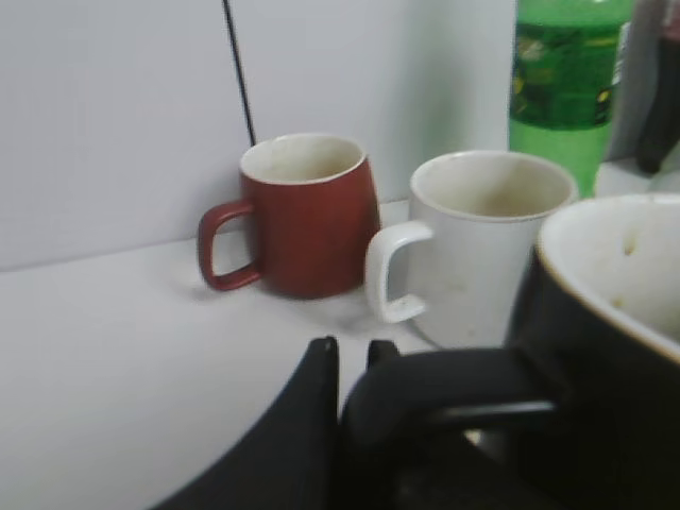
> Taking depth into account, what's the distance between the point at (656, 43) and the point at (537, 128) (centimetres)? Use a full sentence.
In the real scene, the point at (656, 43) and the point at (537, 128) are separated by 21.6 centimetres, point to point.
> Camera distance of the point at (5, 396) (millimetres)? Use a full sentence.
Along the camera's viewing axis, the point at (5, 396) is 275 millimetres out.
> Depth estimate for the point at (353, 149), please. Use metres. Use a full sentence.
Relative to the camera, the point at (353, 149) sits at a depth of 0.334 metres.
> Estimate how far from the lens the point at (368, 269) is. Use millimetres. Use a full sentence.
The point at (368, 269) sits 264 millimetres from the camera.
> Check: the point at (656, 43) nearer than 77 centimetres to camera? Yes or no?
yes
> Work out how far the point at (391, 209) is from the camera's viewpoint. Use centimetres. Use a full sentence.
From where the picture was taken, the point at (391, 209) is about 43.2 centimetres away.
